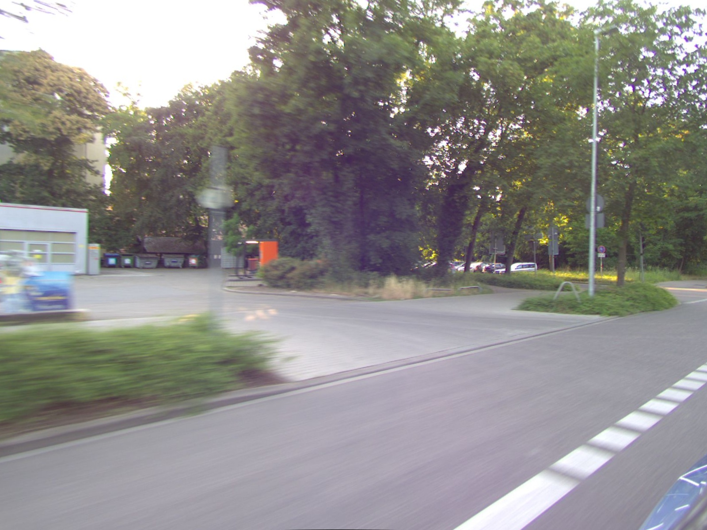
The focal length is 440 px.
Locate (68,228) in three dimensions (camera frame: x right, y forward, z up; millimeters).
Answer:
(-18174, 27392, 2240)

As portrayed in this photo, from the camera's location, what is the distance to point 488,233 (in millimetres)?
31988

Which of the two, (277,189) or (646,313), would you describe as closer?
(646,313)

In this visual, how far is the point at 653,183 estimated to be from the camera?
16872 millimetres

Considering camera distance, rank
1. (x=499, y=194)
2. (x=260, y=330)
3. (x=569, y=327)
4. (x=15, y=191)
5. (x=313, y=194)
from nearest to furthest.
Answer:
(x=260, y=330) → (x=569, y=327) → (x=313, y=194) → (x=499, y=194) → (x=15, y=191)

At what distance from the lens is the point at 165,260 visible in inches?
1795

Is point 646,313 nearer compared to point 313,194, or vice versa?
point 646,313

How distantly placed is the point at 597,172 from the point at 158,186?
3760 cm

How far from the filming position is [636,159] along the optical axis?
13685 mm

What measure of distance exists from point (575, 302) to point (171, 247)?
44.8 metres

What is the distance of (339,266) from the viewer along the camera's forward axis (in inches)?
749

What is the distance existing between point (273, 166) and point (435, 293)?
8158 millimetres

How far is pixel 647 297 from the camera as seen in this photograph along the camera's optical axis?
15.2 meters

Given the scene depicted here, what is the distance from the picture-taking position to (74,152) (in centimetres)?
4839

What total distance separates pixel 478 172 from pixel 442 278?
5754mm

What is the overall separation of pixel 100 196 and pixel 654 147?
47324 mm

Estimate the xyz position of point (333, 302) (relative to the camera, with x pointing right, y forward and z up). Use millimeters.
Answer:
(-628, 13422, -1100)

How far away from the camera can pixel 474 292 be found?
1876 centimetres

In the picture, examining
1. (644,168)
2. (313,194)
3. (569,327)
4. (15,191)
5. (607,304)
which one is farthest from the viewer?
(15,191)

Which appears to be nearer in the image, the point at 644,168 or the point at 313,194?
the point at 644,168

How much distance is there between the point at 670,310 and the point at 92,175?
5623cm

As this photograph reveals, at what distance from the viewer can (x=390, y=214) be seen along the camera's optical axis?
2028 centimetres

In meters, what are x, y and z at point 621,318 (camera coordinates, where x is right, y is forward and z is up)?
(7.20, 12.05, -1.38)
